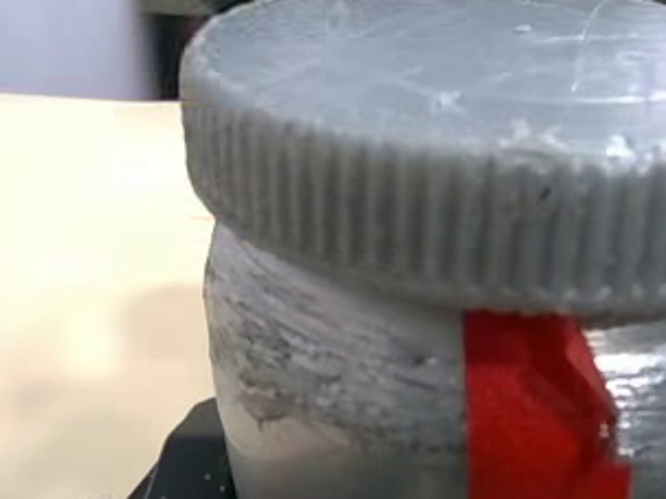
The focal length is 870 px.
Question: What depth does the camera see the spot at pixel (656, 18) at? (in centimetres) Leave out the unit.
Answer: 7.4

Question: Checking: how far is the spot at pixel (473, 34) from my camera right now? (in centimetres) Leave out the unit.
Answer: 6.9

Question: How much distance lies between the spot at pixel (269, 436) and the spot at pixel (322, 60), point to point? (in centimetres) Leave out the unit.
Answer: 2.7

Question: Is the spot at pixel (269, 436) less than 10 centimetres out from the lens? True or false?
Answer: True

